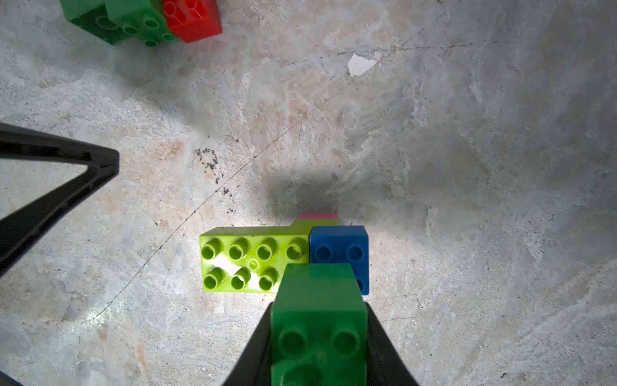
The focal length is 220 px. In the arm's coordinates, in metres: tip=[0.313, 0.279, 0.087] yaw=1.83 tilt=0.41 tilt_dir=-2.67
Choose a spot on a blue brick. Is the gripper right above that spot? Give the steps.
Blue brick: at (339, 254)
Going straight down, the gripper lands at: (315, 314)
Gap right in the image ≈ 0.011 m
Gap up in the image ≈ 0.017 m
Image right, in the arm's axes = (cos(yaw), sin(yaw)) = (cos(1.83), sin(1.83)) = (-0.256, 0.967)
Image up, in the arm's axes = (-sin(yaw), cos(yaw)) = (-0.967, -0.256)
Move = gap right × image right + gap up × image up = 0.011 × (-0.256, 0.967) + 0.017 × (-0.967, -0.256) = (-0.019, 0.006) m
Target = tip + move = (0.313, 0.279) + (-0.019, 0.006) = (0.294, 0.285) m
Length of the move = √((-0.019)² + 0.006²) = 0.01992 m
Lined up (within 0.02 m)? 0.01992 < 0.02, so yes
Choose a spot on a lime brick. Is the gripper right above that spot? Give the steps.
Lime brick: at (254, 260)
Going straight down, the gripper lands at: (315, 314)
Gap right in the image ≈ -0.038 m
Gap up in the image ≈ 0.010 m
Image right, in the arm's axes = (cos(yaw), sin(yaw)) = (cos(1.83), sin(1.83)) = (-0.256, 0.967)
Image up, in the arm's axes = (-sin(yaw), cos(yaw)) = (-0.967, -0.256)
Move = gap right × image right + gap up × image up = -0.038 × (-0.256, 0.967) + 0.010 × (-0.967, -0.256) = (0.000, -0.039) m
Target = tip + move = (0.313, 0.279) + (0.000, -0.039) = (0.313, 0.240) m
Length of the move = √(0.000² + (-0.039)²) = 0.039 m
Lined up (within 0.02 m)? 0.039 ≥ 0.02, so no
